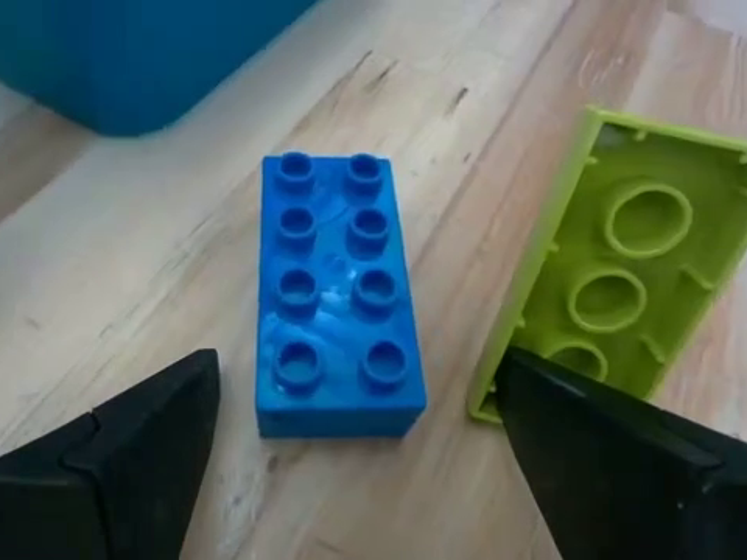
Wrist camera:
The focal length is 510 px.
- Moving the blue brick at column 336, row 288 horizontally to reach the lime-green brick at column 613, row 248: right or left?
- right
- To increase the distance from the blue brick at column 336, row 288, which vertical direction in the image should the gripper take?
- down
